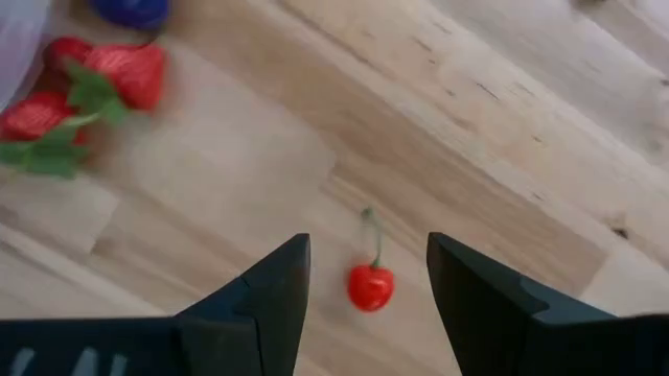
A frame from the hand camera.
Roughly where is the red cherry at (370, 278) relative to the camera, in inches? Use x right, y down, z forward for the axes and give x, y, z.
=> (0.6, 1.9, 7.4)
